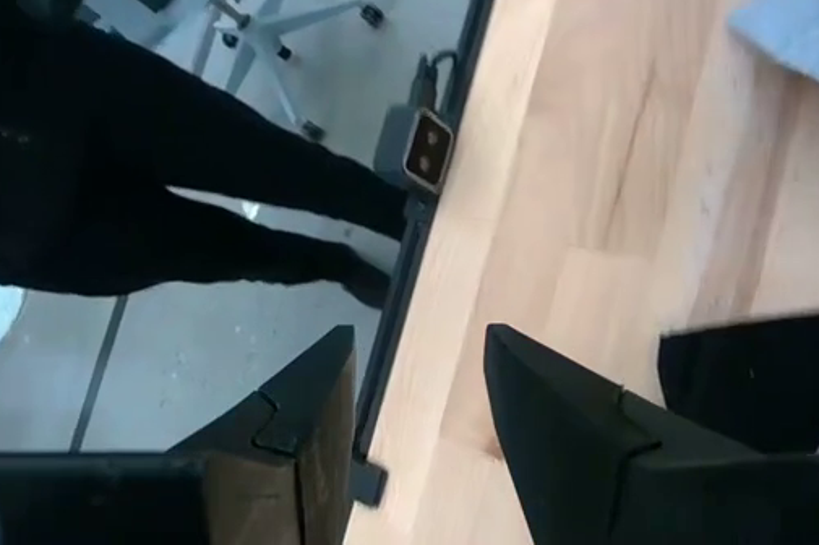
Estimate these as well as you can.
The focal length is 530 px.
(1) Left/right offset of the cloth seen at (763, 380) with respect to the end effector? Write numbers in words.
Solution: right by six inches
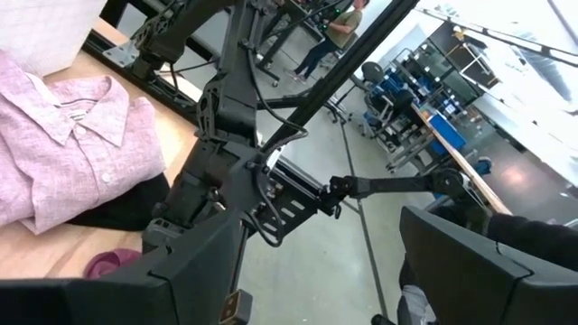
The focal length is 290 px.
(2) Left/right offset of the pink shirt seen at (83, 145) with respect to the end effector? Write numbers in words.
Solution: left by twelve inches
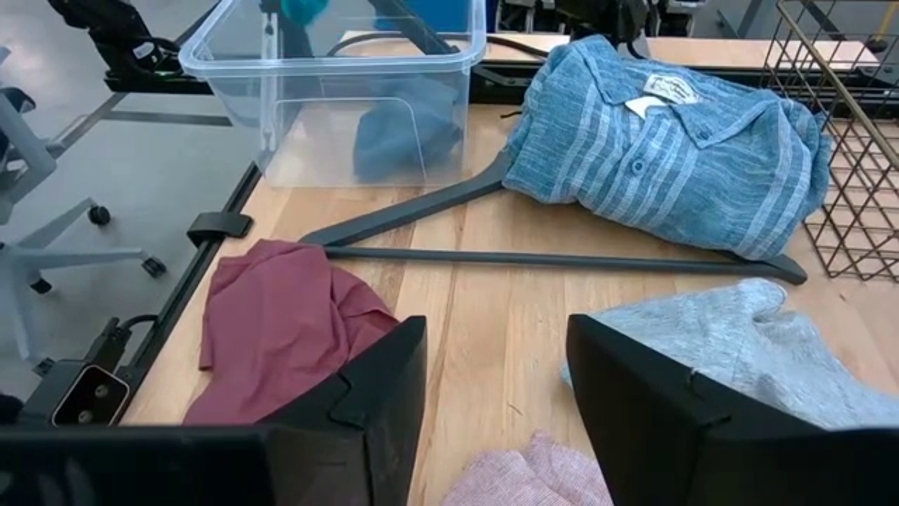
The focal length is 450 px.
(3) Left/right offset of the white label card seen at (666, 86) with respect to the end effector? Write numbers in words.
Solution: right by eight inches
